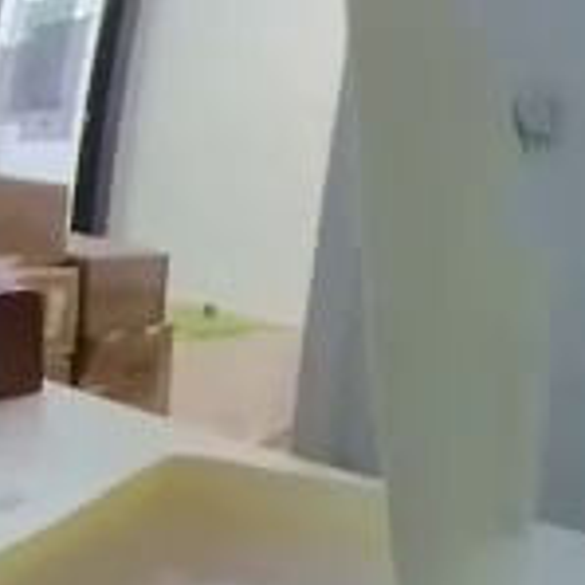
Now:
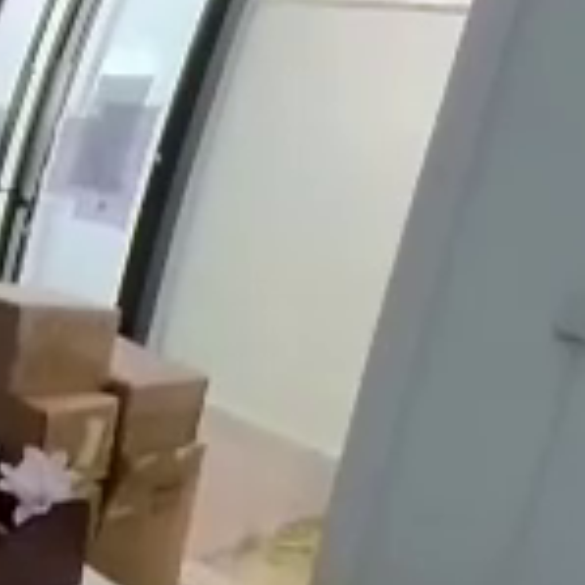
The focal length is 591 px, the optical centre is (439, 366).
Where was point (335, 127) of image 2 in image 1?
[266, 4]
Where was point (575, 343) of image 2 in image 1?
[536, 142]
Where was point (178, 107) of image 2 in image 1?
[109, 13]
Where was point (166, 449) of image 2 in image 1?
[134, 326]
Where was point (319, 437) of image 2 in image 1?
[282, 310]
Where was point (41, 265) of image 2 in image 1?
out of view
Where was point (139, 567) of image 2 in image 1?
hidden
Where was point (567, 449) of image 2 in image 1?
[529, 248]
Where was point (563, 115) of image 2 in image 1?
out of view
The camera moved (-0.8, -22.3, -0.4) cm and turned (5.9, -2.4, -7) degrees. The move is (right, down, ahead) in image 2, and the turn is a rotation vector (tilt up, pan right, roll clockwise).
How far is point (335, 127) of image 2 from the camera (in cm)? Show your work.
In image 1: (266, 4)
Lens distortion: too large to triangulate
Depth ≈ 156.6 cm
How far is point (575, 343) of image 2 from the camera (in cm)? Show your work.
In image 1: (536, 142)
Lens distortion: too large to triangulate
Depth ≈ 101.9 cm
